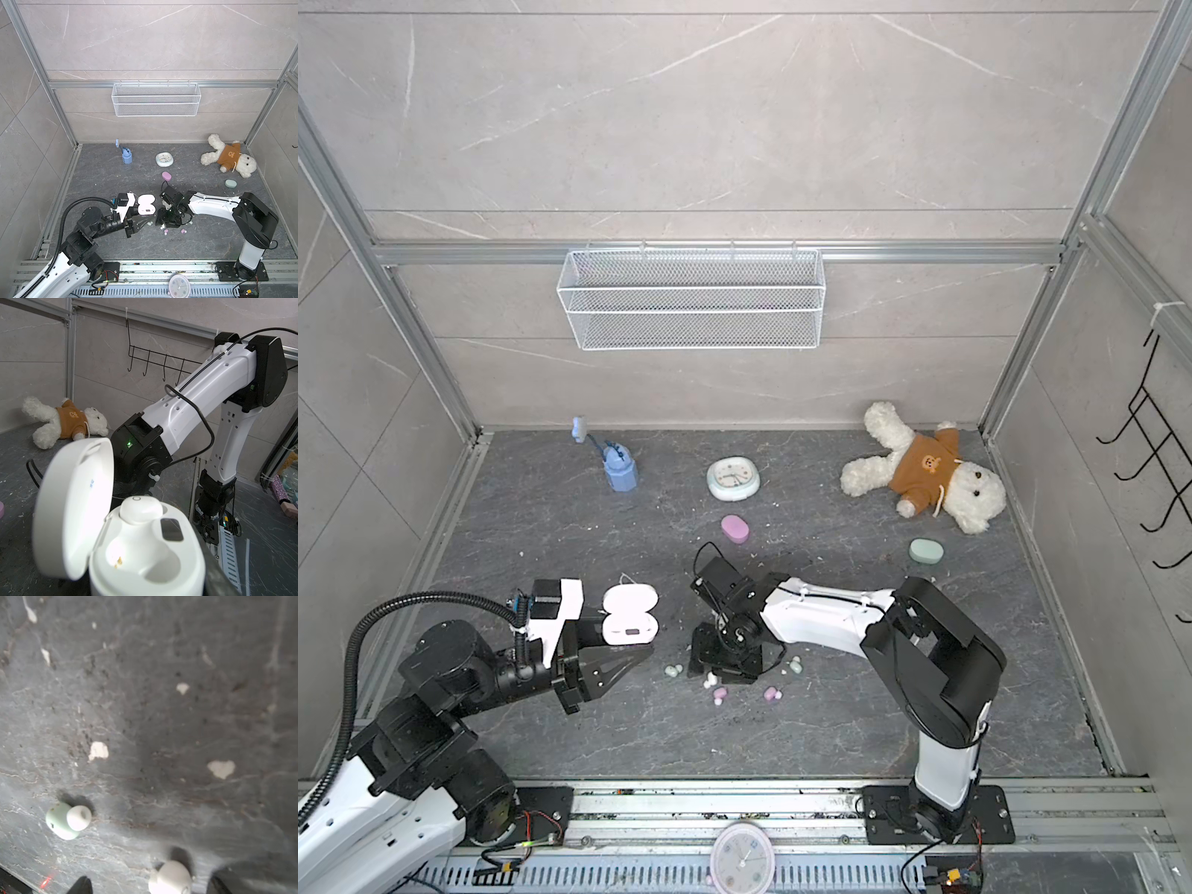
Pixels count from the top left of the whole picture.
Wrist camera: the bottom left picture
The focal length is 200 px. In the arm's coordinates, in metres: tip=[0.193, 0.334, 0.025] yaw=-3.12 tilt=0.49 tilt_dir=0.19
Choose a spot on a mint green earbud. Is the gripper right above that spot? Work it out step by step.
Mint green earbud: pixel (62, 820)
Where the gripper would land: (161, 861)
Gap right in the image ≈ -0.052 m
Gap up in the image ≈ 0.016 m
Image right, in the arm's axes = (cos(yaw), sin(yaw)) = (cos(-3.12), sin(-3.12)) = (-1.000, -0.022)
Image up, in the arm's axes = (-sin(yaw), cos(yaw)) = (0.022, -1.000)
Move = gap right · image right + gap up · image up = -0.052 · (-1.000, -0.022) + 0.016 · (0.022, -1.000) = (0.052, -0.015) m
Target = tip + move = (0.193, 0.334) + (0.052, -0.015) = (0.245, 0.319) m
Distance to move = √(0.052² + (-0.015)²) = 0.054 m
Lined up (within 0.02 m)? 0.054 ≥ 0.02, so no
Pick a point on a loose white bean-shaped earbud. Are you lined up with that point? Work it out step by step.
Loose white bean-shaped earbud: pixel (170, 884)
Where the gripper would land: (161, 861)
Gap right in the image ≈ 0.010 m
Gap up in the image ≈ 0.006 m, after correcting for the viewing angle (in raw pixels, the point is below the landing spot)
Image right, in the arm's axes = (cos(yaw), sin(yaw)) = (cos(-3.12), sin(-3.12)) = (-1.000, -0.022)
Image up, in the arm's axes = (-sin(yaw), cos(yaw)) = (0.022, -1.000)
Move = gap right · image right + gap up · image up = 0.010 · (-1.000, -0.022) + 0.006 · (0.022, -1.000) = (-0.010, -0.006) m
Target = tip + move = (0.193, 0.334) + (-0.010, -0.006) = (0.183, 0.328) m
Distance to move = √((-0.010)² + (-0.006)²) = 0.012 m
Lined up (within 0.02 m)? 0.012 < 0.02, so yes
